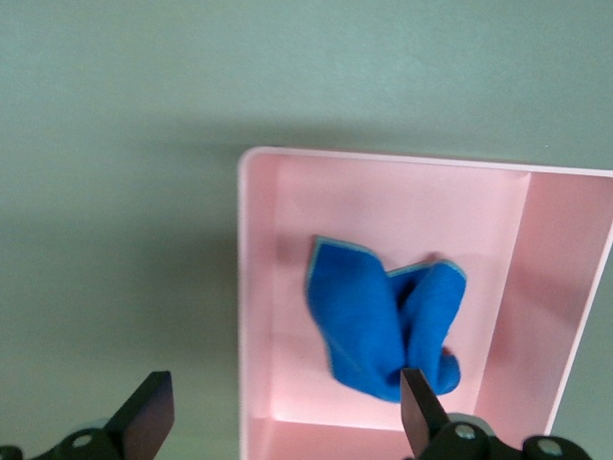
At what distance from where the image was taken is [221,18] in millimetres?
312

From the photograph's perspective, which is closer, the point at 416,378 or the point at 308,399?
the point at 416,378

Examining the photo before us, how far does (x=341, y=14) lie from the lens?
30.5 centimetres

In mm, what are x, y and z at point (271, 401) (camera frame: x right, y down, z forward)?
(-38, 190, 428)

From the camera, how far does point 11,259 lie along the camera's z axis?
394 mm

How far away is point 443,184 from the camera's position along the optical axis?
34.5 centimetres

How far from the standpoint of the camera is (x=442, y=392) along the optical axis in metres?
0.335

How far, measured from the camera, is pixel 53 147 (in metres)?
0.355

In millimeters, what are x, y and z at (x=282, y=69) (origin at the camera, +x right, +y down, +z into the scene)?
(-19, -133, 321)

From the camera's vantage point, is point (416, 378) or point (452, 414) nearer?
point (416, 378)

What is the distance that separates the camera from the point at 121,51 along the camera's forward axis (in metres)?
0.325

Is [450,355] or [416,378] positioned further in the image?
[450,355]

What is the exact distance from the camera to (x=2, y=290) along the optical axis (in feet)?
1.331

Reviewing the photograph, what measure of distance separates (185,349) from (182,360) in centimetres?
1.5

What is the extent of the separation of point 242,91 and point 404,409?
0.908 feet

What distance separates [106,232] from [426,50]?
33.2cm

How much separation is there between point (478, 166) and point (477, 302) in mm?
180

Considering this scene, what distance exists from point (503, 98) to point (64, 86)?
37.3 cm

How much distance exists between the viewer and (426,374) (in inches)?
12.07

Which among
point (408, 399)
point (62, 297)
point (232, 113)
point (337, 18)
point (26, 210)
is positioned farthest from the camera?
point (62, 297)

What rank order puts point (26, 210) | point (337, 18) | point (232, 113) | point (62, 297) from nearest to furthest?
point (337, 18) < point (232, 113) < point (26, 210) < point (62, 297)

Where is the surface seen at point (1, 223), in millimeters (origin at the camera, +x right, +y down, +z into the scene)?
(-299, -6, 382)

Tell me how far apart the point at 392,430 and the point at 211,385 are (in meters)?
0.208
